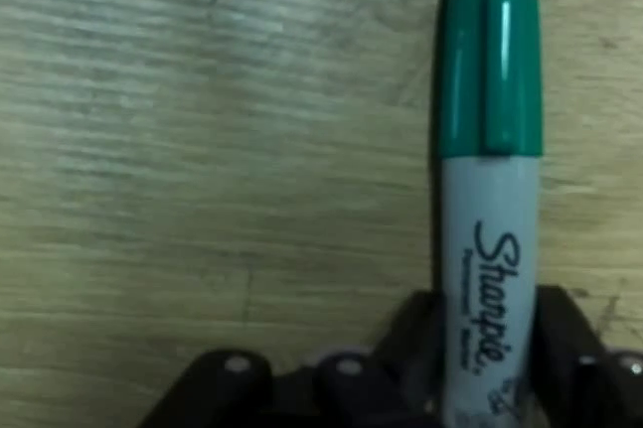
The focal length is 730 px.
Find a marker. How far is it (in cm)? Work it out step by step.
Location: (489, 99)
Edges: (442, 204), (537, 206)
Size in pixels = √((537 - 442)² + (206 - 204)²) = 95 px
Real size ≈ 2.0 cm
Depth = focal length × real size / size in pixels = 730 × 2.0 / 95 = 15.4 cm
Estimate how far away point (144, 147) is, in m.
0.160
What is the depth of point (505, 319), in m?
0.153
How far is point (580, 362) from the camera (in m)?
0.131
